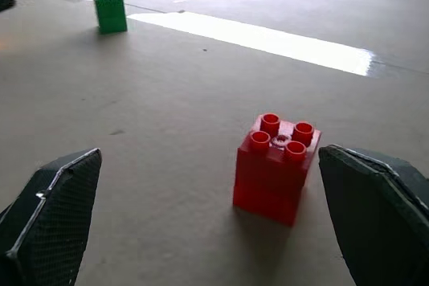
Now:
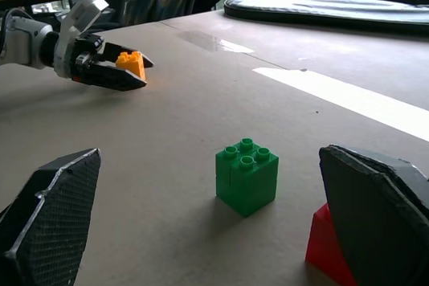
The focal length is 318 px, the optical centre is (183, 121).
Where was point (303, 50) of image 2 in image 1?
out of view
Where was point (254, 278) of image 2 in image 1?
[182, 244]
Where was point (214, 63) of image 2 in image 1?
[81, 13]
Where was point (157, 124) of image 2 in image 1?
[21, 90]
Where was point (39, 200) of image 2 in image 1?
on the gripper
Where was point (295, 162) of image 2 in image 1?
[195, 104]
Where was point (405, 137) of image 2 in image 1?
[291, 62]
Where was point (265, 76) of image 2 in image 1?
[142, 22]
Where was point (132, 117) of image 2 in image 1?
out of view
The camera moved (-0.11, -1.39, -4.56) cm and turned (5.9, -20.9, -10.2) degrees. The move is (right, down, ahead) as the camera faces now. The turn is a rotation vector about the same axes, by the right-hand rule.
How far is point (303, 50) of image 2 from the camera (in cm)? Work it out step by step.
Match in image 1: out of view, so can't triangulate
Estimated depth ~ 50.5 cm
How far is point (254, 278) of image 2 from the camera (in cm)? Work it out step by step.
Match in image 1: (182, 244)
Lens distortion: small
With the camera's turn undone = (182, 244) rotated by (-5.9, 20.9, 10.2) degrees = (277, 300)
Disparity in x = 277 - 254 = 23 px
Pixels from centre = 277 - 183 = 94 px
Depth = (focal length * move right - pixels from centre * move ahead) / disparity = (318 * (-0.11) - 94 * (-4.56)) / 23 = (-34.98 - (-428.64)) / 23 = 393.66 / 23 = 17.1 cm
